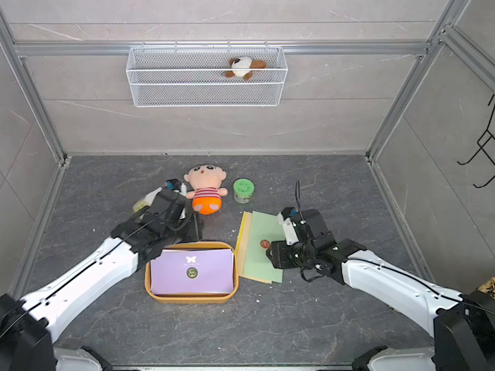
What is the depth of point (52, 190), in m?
1.18
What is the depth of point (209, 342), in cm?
81.7
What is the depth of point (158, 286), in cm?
88.2
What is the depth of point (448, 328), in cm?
42.1
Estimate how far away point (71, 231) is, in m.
1.03
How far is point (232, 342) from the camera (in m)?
0.82
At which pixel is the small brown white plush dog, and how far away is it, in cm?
(243, 67), 88.3 cm
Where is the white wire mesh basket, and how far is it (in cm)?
(229, 76), 90.0 cm
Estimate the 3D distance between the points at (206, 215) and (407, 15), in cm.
79.2
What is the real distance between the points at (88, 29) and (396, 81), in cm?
94.5
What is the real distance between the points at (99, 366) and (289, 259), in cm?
46.8
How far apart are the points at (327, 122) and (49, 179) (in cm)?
103.3
